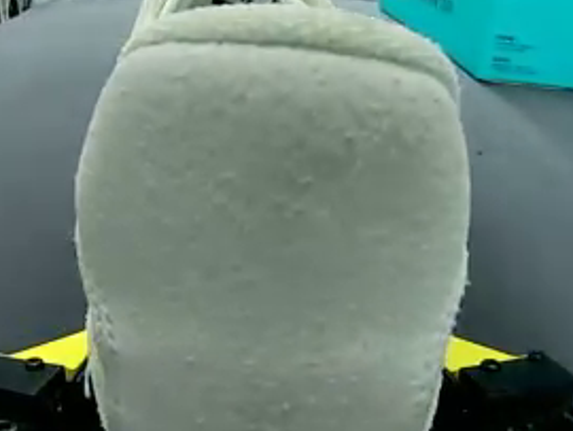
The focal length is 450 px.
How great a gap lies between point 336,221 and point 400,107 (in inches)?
0.73

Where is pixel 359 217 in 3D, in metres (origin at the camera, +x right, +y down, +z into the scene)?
(0.010, 0.000, 0.061)

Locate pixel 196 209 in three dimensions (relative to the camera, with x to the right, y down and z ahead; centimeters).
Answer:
(-1.2, -0.1, 6.0)

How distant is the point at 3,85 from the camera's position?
0.35m

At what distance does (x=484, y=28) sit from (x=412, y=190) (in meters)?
0.40

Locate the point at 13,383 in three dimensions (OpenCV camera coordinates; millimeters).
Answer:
(-51, 33, 69)

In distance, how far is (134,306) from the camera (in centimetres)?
6.2

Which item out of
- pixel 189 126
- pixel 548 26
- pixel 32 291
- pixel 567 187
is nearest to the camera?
pixel 189 126

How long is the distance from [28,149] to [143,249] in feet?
0.80

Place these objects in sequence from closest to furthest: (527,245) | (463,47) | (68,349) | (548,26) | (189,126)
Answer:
1. (189,126)
2. (68,349)
3. (527,245)
4. (548,26)
5. (463,47)

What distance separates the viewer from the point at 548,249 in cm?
19.7

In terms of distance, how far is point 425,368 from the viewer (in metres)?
0.07

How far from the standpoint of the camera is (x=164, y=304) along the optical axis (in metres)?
0.06

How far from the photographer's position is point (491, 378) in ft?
0.26

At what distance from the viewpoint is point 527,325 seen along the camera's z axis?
159 mm

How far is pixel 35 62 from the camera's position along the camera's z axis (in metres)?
0.40

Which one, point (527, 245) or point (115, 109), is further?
point (527, 245)

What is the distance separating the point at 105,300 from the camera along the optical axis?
0.207 feet

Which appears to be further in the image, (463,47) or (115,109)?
(463,47)

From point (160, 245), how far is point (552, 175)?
0.28 m

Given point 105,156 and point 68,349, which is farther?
point 68,349

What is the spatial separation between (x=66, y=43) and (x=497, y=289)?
51.2cm
